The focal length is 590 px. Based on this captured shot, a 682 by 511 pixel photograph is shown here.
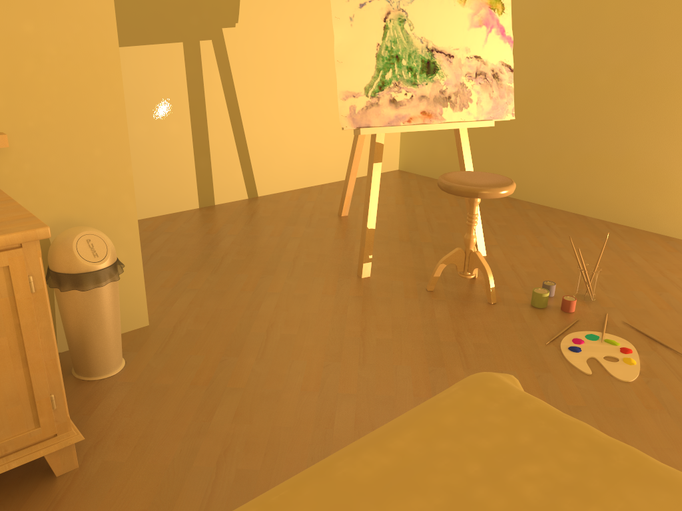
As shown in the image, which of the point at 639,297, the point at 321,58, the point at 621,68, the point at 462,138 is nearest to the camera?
the point at 639,297

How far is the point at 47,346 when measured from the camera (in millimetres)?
1513

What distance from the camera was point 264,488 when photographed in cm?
161

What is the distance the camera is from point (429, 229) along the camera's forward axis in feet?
12.3

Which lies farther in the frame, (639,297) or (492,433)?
(639,297)

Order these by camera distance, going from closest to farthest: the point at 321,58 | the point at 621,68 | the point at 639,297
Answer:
the point at 639,297
the point at 621,68
the point at 321,58

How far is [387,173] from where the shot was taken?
514 centimetres

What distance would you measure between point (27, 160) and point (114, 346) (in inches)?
27.6

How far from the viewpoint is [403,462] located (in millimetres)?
1098

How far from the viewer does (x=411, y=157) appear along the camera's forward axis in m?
5.16

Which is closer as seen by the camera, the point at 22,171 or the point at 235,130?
the point at 22,171

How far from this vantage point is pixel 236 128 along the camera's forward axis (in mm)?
4086

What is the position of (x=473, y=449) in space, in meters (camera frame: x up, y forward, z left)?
(-0.37, 1.13, -0.26)

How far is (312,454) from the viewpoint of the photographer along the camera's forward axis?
1.74 meters

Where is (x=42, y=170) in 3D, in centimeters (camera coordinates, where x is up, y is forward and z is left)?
(29, 202, 102)

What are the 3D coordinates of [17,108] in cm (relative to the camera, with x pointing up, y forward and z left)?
(48, 192, 105)

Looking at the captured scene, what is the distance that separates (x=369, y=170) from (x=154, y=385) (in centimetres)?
147

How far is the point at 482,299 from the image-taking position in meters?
2.78

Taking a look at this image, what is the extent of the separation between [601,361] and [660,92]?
6.93ft

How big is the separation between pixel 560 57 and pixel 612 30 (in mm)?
366

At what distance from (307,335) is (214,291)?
62cm

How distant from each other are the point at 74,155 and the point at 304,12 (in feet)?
8.56

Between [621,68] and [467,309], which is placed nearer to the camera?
[467,309]
